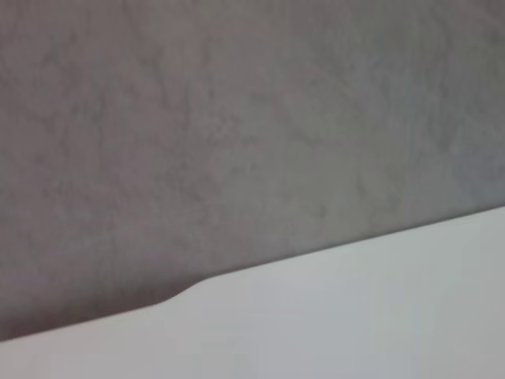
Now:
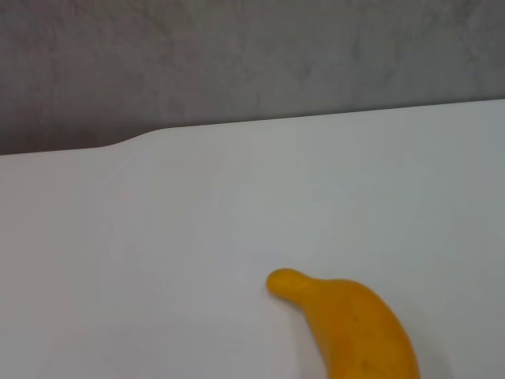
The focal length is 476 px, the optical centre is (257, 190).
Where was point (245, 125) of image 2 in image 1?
[277, 262]
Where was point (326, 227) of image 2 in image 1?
[363, 349]
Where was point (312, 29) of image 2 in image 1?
[320, 175]
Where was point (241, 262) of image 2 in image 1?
out of view
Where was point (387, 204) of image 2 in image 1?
[415, 318]
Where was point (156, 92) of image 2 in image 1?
[199, 247]
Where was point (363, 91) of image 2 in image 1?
[375, 217]
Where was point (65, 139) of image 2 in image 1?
[126, 299]
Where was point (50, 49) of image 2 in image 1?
[109, 228]
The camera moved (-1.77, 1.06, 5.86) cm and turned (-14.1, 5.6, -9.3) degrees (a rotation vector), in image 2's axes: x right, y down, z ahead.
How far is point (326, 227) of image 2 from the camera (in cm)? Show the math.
In image 1: (363, 349)
Lens distortion: small
With the camera's turn undone = (363, 349) rotated by (14.1, -5.6, 9.3) degrees = (295, 236)
Shift in x = 295 − 326 = -31 px
Pixels from centre = 295 − 257 = 38 px
Depth = (focal length × move right − pixels from centre × move ahead) ÷ shift = (476 × (-1.77) − 38 × 5.86) ÷ (-31) = (-842.52 − 222.68) ÷ (-31) = -1065.2 ÷ (-31) = 34.4 cm
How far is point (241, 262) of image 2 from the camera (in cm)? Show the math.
In image 1: out of view, so can't triangulate
Estimated depth ≈ 32.2 cm
